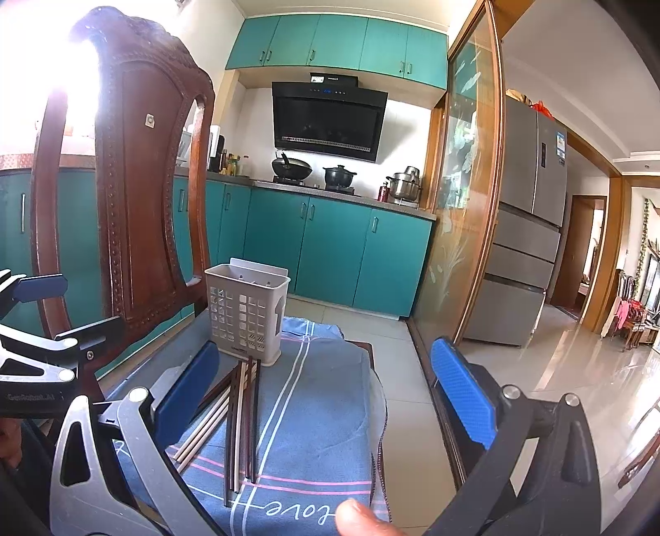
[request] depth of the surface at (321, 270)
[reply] 1745 mm
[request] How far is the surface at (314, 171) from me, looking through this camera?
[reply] 2053 mm
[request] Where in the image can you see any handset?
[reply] not in frame
